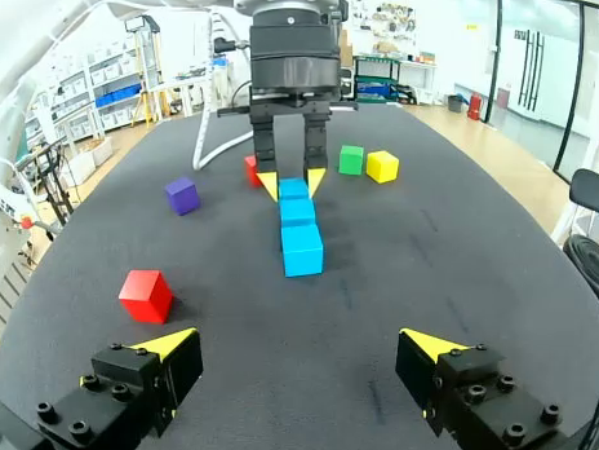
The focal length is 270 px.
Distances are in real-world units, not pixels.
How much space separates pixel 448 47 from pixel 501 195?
15.943 feet

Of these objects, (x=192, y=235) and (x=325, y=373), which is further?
(x=192, y=235)

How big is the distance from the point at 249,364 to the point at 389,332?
9.9 cm

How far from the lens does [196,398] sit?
13.9 cm

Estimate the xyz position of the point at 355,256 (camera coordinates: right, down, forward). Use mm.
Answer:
(50, 28, 240)

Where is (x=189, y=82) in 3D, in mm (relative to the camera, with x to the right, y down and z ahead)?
(-897, -1162, 1868)

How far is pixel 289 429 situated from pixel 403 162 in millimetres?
382

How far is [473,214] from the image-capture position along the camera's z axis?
0.285m

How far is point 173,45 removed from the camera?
10.177 feet

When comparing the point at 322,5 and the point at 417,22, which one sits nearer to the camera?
the point at 322,5

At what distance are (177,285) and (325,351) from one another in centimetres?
13.7

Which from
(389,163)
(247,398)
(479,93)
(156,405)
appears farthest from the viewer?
(479,93)

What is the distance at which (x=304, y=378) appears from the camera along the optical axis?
15.3 centimetres

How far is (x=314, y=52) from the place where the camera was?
188mm

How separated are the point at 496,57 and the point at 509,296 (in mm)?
4586

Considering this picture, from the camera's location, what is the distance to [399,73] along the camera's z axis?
3.547 m

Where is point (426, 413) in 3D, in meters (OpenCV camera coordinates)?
(0.042, 0.062, 0.068)

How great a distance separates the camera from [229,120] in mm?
588

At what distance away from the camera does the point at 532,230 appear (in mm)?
257

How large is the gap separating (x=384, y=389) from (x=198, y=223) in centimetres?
24.1

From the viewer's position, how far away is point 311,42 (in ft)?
0.611

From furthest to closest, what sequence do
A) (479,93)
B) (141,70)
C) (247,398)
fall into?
(479,93)
(141,70)
(247,398)

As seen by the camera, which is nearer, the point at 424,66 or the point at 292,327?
the point at 292,327
